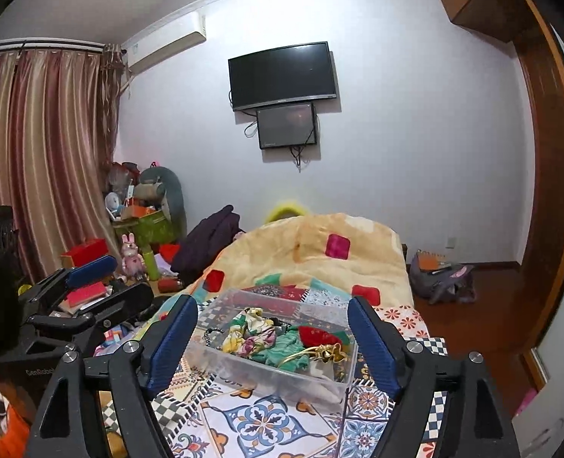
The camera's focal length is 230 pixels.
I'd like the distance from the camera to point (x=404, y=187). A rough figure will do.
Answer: ~147 cm
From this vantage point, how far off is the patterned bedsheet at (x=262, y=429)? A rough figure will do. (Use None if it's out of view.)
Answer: ~23 cm
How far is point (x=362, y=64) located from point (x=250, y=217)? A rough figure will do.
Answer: ~144 cm
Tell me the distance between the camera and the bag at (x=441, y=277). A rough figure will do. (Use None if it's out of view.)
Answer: ~118 cm
